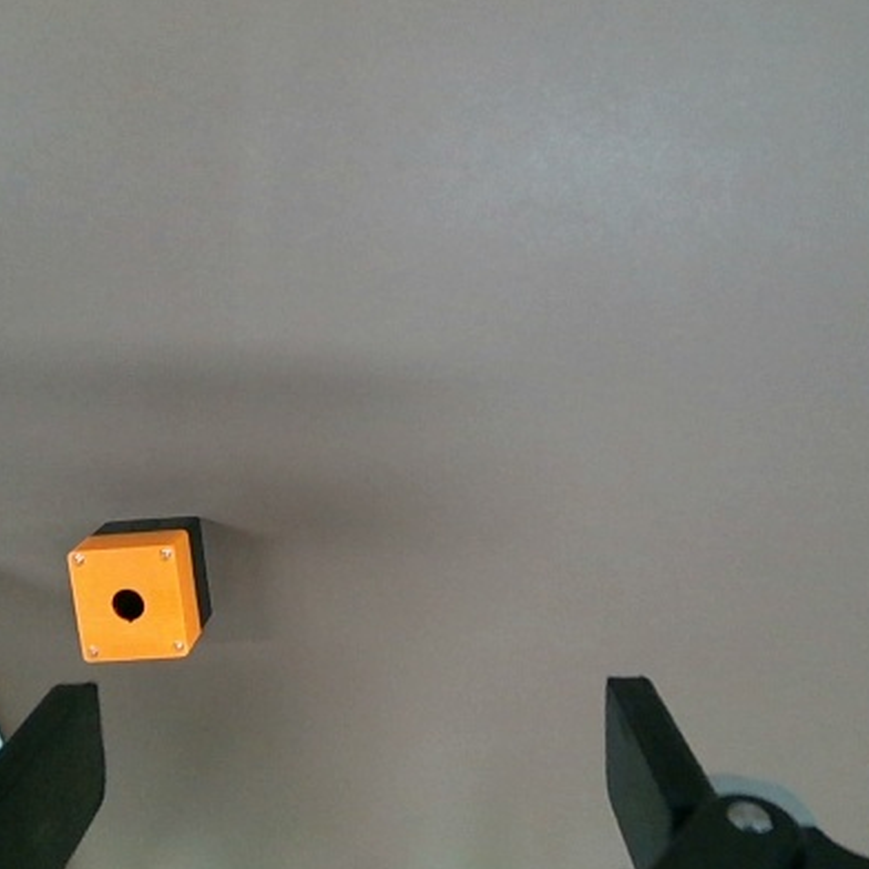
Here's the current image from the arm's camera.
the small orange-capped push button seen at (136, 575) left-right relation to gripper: left
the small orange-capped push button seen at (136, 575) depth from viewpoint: 55.3 cm
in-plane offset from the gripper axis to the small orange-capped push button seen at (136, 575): left by 16.3 cm, down by 11.1 cm
